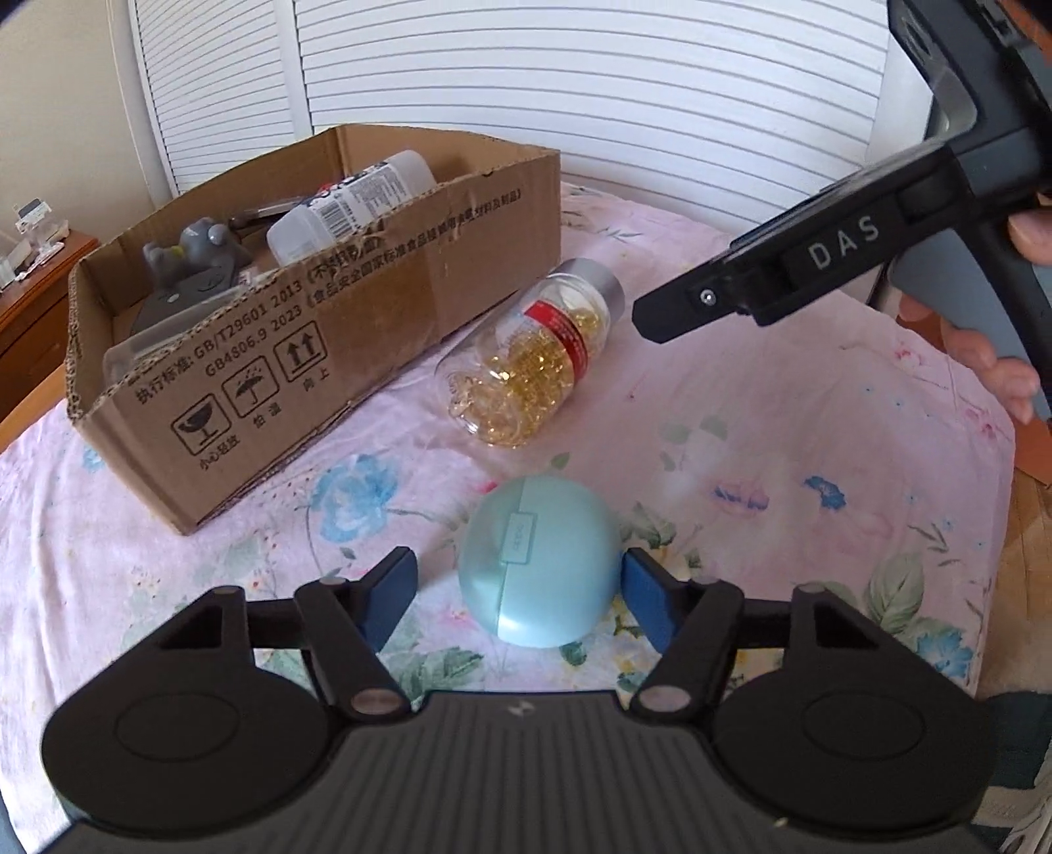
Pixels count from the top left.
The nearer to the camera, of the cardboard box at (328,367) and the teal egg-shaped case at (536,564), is the teal egg-shaped case.
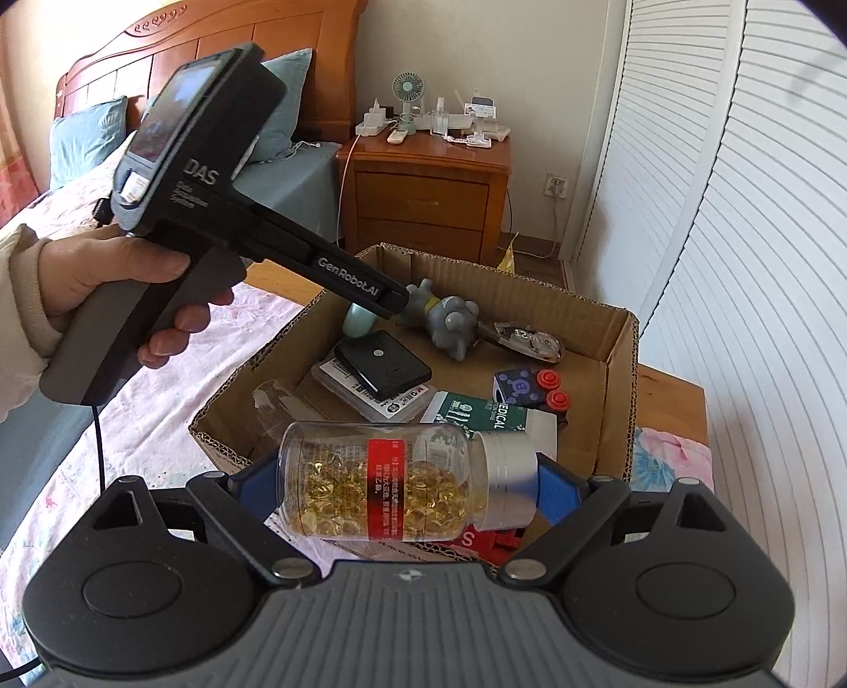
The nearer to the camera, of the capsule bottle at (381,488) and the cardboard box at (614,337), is the capsule bottle.
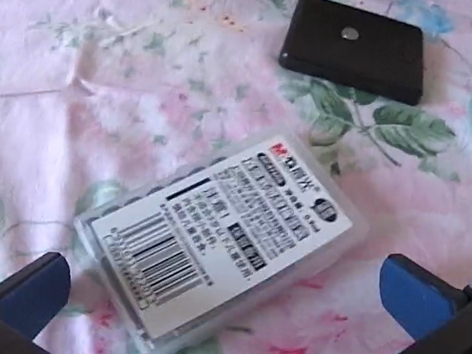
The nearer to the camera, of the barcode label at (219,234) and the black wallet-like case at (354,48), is the barcode label.
